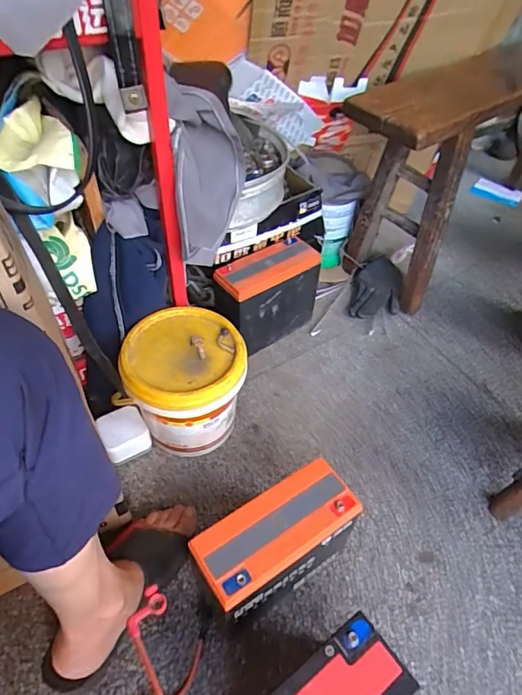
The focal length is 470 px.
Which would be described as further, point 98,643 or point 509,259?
point 509,259

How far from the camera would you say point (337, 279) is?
1.025 m

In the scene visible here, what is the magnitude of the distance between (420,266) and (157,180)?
0.520 m

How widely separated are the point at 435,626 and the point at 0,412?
0.574 m

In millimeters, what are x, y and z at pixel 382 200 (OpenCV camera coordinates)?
(240, -291, 921)

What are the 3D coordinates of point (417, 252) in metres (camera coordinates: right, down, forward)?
(0.295, -0.179, 0.881)

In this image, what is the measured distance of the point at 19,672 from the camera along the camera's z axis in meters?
0.538

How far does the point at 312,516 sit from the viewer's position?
0.498 m

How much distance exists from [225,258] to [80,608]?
1.873ft

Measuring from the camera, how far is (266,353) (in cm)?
87.6

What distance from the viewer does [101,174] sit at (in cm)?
59.7

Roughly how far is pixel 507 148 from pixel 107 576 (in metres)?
1.812

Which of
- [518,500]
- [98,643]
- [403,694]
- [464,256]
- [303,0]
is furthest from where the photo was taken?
[464,256]

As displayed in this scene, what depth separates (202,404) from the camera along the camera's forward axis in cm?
60.7

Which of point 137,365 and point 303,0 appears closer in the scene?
point 137,365

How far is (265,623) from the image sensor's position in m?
0.581

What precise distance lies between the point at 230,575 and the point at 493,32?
41.59 inches

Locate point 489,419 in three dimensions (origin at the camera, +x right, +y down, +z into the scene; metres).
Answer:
(0.393, 0.125, 0.806)

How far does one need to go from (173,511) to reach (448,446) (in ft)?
1.473

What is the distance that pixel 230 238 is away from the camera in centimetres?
78.3

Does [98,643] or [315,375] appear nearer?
[98,643]

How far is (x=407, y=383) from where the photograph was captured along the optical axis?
85.2cm

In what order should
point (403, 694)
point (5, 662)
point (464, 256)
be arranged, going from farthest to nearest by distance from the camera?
point (464, 256)
point (5, 662)
point (403, 694)
